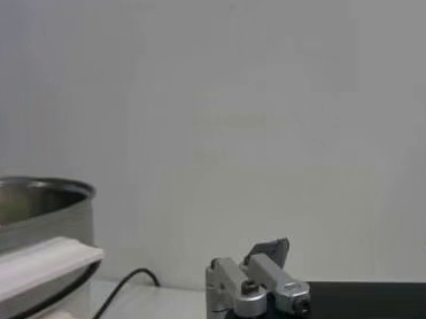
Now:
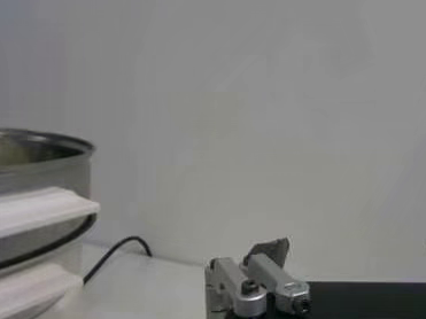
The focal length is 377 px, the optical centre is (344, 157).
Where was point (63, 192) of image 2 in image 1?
[67, 241]
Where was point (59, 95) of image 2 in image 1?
[56, 135]
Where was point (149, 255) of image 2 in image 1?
[157, 285]
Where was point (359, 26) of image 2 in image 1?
[346, 45]
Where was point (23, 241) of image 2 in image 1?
[31, 294]
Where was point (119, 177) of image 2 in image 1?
[122, 211]
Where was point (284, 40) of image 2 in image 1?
[273, 64]
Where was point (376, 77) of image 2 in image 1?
[366, 94]
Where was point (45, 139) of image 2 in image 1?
[46, 184]
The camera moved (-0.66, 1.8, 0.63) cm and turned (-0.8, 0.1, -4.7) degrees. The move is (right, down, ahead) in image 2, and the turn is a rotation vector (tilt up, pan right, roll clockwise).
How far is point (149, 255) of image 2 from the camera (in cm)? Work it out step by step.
Same point in image 1: (157, 285)
Lens distortion: small
With the camera's turn undone = (157, 285) rotated by (0.8, -0.1, 4.7) degrees = (147, 264)
Disparity in y = 264 - 255 = 9 px, too small to triangulate
Depth ≈ 65.2 cm
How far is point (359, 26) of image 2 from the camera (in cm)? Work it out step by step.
Same point in image 1: (346, 45)
Lens distortion: small
With the camera's turn undone = (346, 45) rotated by (0.8, -0.1, 4.7) degrees = (355, 40)
Disparity in y = 40 - 26 = 14 px
Pixels from centre = 40 - 157 = -117 px
Depth = (focal length · move down - pixels from centre · move ahead) / disparity = (377 · 1.8 - (-117) · 0.63) / 14 = (678.6 - (-73.71)) / 14 = 752.31 / 14 = 53.7 cm
